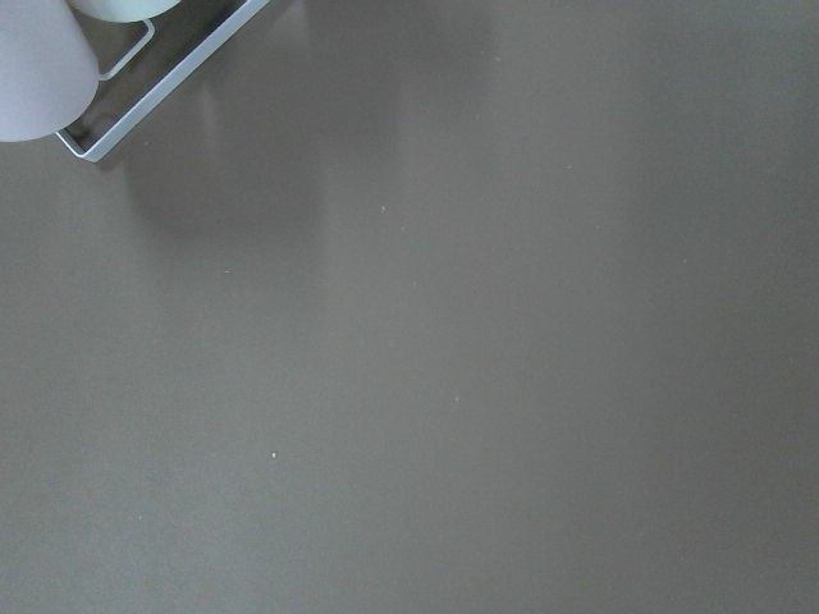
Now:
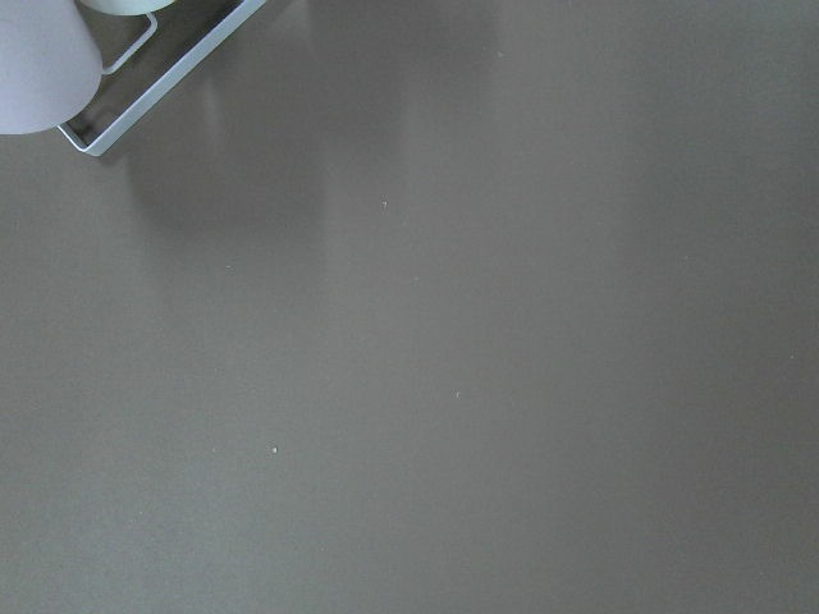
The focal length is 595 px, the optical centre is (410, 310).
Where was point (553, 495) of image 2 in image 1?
[552, 499]
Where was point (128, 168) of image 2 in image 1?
[126, 173]
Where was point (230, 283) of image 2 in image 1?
[229, 288]
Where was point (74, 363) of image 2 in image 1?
[73, 369]
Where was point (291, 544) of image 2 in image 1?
[290, 548]
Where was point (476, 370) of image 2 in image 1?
[475, 374]
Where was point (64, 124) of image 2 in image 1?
[62, 130]
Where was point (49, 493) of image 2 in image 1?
[48, 498]
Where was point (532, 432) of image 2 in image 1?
[532, 436]
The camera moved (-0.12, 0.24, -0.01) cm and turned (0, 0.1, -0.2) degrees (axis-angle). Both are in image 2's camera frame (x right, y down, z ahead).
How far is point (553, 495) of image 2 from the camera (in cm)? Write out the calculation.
In image 1: (552, 499)
Lens distortion: small
Without the rotation = (552, 499) rotated by (0, -0.1, 0.2) degrees = (550, 499)
Shift in y = 499 - 495 = 4 px, too small to triangulate
Estimated depth: about 36.7 cm
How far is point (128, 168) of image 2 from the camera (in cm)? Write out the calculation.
In image 1: (126, 173)
Lens distortion: small
Without the rotation = (126, 173) rotated by (0, -0.1, 0.2) degrees = (125, 172)
Shift in y = 172 - 168 = 4 px, too small to triangulate
Estimated depth: about 36.8 cm
